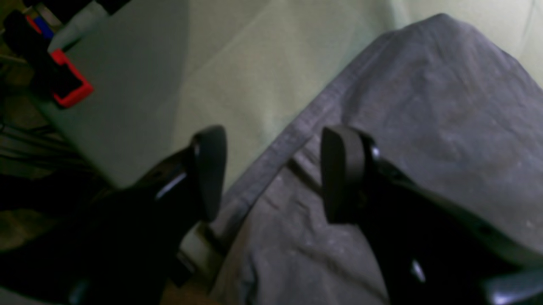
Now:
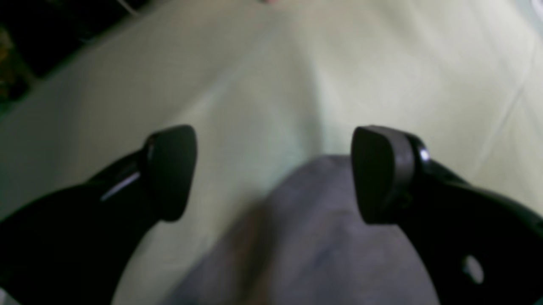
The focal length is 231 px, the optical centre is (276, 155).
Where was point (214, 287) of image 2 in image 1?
[317, 130]
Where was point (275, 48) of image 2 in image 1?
out of view
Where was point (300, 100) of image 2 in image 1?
out of view
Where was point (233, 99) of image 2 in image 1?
out of view
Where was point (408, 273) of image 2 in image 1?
[481, 125]
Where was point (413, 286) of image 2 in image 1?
[486, 136]
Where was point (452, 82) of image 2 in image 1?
out of view
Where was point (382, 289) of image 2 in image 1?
[459, 137]
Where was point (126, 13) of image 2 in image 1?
out of view
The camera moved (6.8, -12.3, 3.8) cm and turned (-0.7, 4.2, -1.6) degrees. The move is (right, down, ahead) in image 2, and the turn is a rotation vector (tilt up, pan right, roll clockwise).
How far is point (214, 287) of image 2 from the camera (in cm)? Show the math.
Match in image 1: (317, 130)
Lens distortion: small
Without the rotation = (317, 130) rotated by (0.7, -4.2, 1.6) degrees = (300, 128)
Shift in y = 128 - 287 = -159 px
Pixels from centre = 128 - 155 = -27 px
Depth = (focal length * move down - pixels from centre * move ahead) / shift = (231 * (-12.3) - (-27) * 3.8) / (-159) = (-2841.3 - (-102.6)) / (-159) = -2738.7 / (-159) = 17.2 cm
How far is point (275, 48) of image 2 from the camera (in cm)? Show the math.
Match in image 1: out of view, so can't triangulate
Depth by eye: about 22.0 cm
